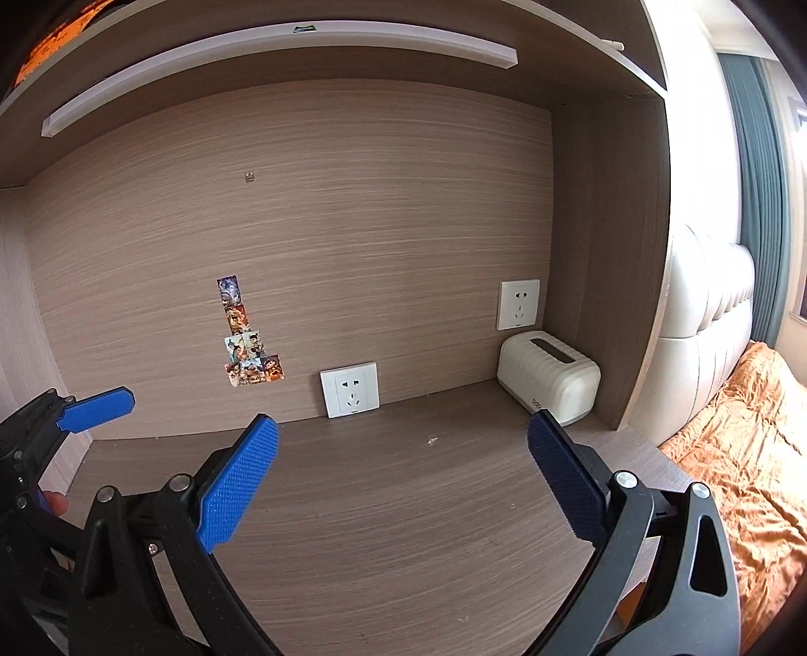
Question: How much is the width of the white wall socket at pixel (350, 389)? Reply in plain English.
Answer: For the white wall socket at pixel (350, 389), the width is 8.6 cm.

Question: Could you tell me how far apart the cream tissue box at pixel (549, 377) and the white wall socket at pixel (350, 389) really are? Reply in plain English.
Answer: The direct distance between the cream tissue box at pixel (549, 377) and the white wall socket at pixel (350, 389) works out to 29.4 cm.

